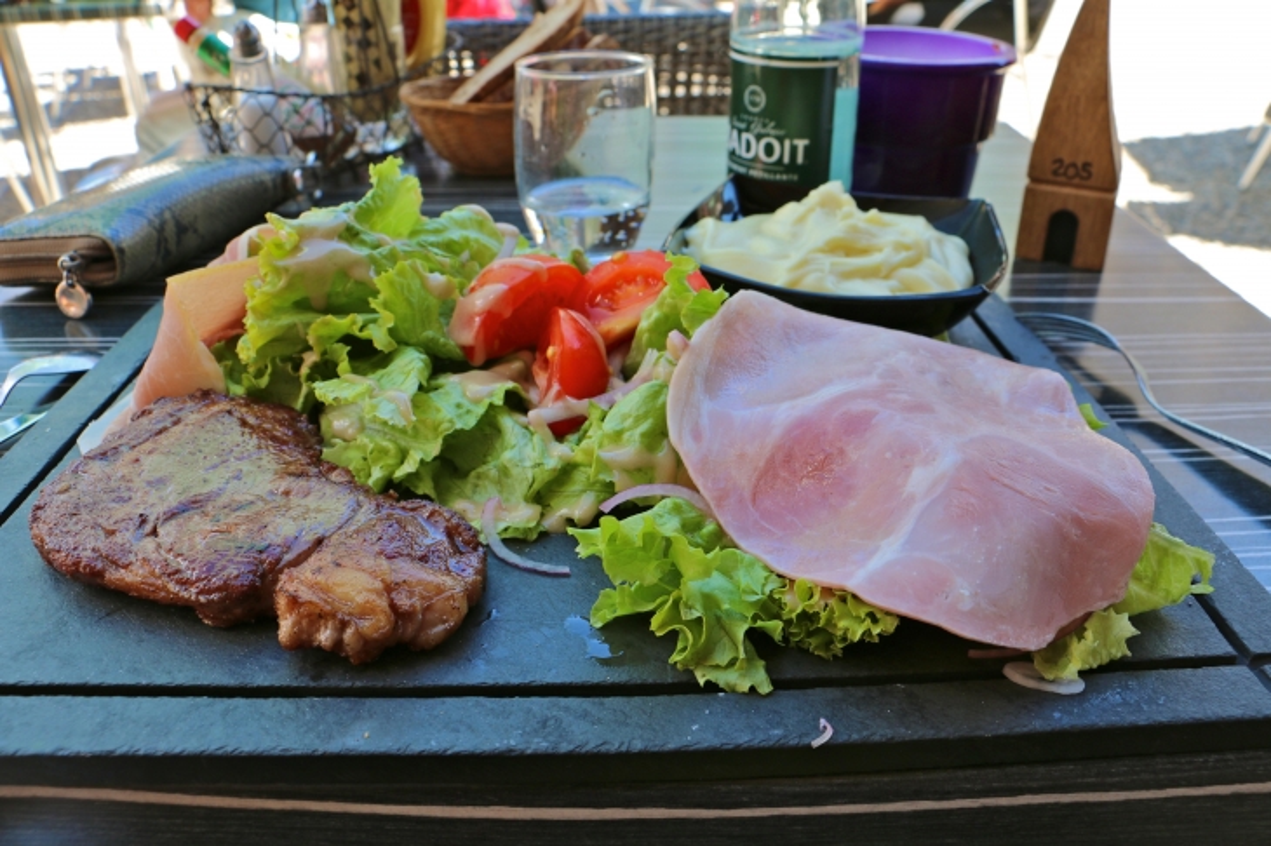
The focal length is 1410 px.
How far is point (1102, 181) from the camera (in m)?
0.67
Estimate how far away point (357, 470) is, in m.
0.46
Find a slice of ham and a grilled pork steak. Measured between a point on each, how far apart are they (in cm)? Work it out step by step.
Slice of ham: pixel (907, 470), depth ≈ 41.4 cm
Grilled pork steak: pixel (258, 531), depth ≈ 42.2 cm
Difference across the image ≈ 19.4 cm
Depth difference = 42.2 − 41.4 = 0.8 cm
Straight-line distance = √(difference across the image² + depth difference²) = √(19.4² + 0.8²) = 19.4 cm
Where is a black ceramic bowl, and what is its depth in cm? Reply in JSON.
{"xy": [895, 305], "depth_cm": 51.9}
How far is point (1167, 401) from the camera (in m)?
0.55
